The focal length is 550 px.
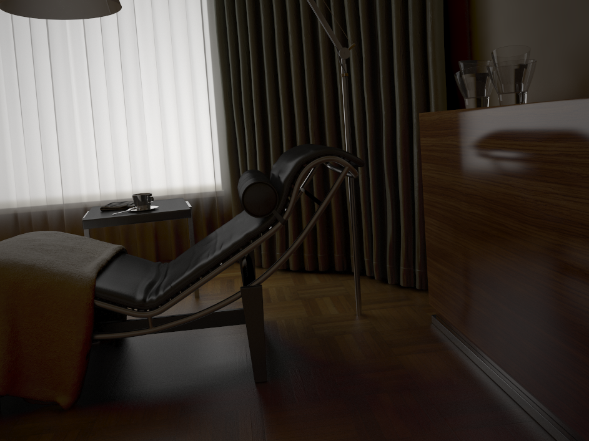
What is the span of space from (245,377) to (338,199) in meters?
1.40

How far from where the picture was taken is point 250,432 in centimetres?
167

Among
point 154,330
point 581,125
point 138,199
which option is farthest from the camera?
point 138,199

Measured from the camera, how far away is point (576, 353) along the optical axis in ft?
4.50

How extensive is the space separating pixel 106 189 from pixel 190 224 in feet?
3.21

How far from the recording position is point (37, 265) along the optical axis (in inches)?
73.9

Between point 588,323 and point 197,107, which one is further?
point 197,107

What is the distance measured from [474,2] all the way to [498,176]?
4.42ft

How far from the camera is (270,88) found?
3.23 metres

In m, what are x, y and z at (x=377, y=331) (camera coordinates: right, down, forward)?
(0.35, 0.46, 2.37)

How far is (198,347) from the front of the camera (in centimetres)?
233

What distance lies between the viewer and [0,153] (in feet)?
11.4

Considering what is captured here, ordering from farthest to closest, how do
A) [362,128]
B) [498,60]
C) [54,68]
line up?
[54,68] > [362,128] > [498,60]

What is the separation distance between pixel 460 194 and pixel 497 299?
0.38 meters

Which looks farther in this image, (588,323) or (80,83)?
(80,83)

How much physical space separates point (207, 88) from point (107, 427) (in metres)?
2.35

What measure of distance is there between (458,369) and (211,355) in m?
0.94

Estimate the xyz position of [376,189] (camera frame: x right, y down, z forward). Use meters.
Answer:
(0.44, -0.16, 2.96)

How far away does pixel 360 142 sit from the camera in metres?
2.99

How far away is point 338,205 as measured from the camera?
125 inches

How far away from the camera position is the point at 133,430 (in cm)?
172

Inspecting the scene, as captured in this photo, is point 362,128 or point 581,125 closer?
point 581,125

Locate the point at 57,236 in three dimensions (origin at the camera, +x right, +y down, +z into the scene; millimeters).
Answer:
(-982, 64, 2289)
